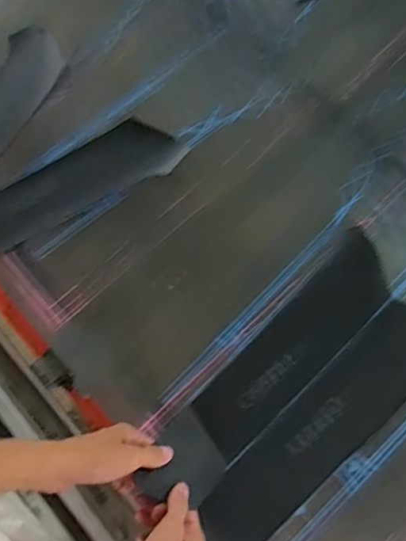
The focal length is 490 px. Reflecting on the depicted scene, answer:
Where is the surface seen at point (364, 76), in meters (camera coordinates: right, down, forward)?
(0.268, -0.323, 0.789)

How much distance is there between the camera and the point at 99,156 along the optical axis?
74.6cm

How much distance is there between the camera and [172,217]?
705 mm

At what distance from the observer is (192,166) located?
0.728 m

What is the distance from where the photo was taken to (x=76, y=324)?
67.0cm

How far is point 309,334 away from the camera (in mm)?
655

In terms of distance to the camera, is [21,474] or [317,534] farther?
[317,534]

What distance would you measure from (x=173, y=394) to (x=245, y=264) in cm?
19.7

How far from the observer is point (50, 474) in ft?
1.547

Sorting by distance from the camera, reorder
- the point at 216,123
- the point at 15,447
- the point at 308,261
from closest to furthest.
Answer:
the point at 15,447 < the point at 308,261 < the point at 216,123

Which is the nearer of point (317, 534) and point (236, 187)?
point (317, 534)

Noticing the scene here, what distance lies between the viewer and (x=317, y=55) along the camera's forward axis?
79.9 cm

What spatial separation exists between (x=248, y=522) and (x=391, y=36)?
2.549ft

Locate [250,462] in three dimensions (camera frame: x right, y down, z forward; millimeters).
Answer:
(58, 231, 614)

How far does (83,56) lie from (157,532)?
0.687 meters

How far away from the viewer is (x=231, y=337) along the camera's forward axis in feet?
2.172

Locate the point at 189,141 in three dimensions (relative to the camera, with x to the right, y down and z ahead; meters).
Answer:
(-0.020, -0.199, 0.748)

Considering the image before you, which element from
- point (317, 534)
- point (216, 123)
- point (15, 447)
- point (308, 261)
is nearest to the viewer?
point (15, 447)

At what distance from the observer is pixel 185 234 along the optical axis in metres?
0.696

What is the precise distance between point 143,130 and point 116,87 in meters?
0.090

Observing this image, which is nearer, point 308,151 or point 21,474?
point 21,474

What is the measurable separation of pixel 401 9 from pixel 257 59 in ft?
0.944

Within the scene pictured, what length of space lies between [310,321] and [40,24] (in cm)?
65.3
